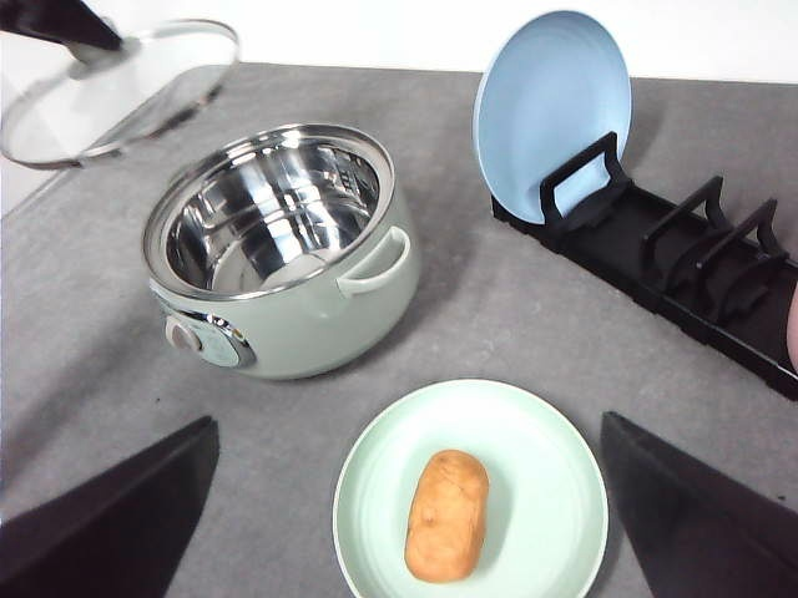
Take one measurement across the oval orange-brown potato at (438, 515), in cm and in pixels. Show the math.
Physical size: about 5.2 cm
Endpoints: (409, 512), (484, 520)
Size in pixels = sqrt((484 - 409)^2 + (520 - 512)^2) = 75 px
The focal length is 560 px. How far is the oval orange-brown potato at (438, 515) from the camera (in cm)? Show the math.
Distance = focal length * physical size / size in pixels = 560 * 5.2 / 75 = 38.8 cm
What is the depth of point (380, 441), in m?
0.464
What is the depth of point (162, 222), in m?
0.537
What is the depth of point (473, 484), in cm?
39.3
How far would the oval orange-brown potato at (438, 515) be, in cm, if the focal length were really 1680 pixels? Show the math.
Distance = focal length * physical size / size in pixels = 1680 * 5.2 / 75 = 116.5 cm
